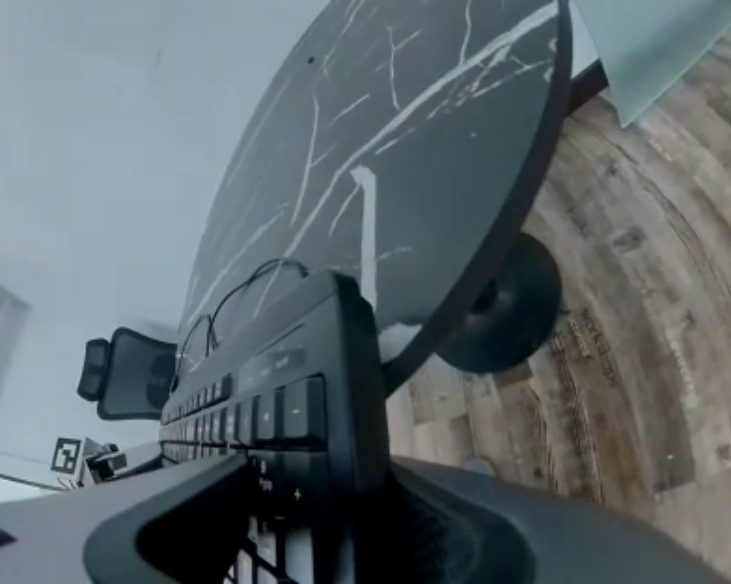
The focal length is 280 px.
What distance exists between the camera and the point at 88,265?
92.1 centimetres

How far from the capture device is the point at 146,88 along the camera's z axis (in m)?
0.509

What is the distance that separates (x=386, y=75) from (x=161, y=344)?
65.17 inches

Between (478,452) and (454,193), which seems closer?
(454,193)

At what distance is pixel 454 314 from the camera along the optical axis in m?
0.094

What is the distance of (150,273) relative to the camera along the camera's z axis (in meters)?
1.061

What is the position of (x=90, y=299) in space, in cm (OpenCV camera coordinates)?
(-151.0, 0.5, 111.0)

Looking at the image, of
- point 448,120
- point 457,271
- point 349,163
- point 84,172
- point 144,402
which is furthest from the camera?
point 144,402

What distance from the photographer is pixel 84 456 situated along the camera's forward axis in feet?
0.717

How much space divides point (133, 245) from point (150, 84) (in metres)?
0.676

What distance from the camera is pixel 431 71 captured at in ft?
0.433

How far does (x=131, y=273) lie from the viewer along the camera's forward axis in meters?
1.031

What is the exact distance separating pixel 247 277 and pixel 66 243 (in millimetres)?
1273

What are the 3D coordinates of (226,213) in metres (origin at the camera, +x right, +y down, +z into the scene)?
(-0.242, -0.146, 0.457)

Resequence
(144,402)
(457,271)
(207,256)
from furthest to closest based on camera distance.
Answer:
(144,402)
(207,256)
(457,271)

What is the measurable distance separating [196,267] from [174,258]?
0.624 m

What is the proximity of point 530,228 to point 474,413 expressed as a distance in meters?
0.549

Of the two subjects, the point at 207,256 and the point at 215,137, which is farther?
the point at 215,137

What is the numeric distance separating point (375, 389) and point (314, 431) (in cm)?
2.2

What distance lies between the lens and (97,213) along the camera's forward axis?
742mm

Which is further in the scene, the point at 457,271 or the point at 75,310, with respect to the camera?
the point at 75,310

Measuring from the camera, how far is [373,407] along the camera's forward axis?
7.8 centimetres

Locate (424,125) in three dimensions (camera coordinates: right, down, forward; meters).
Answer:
(0.029, -0.076, 0.125)
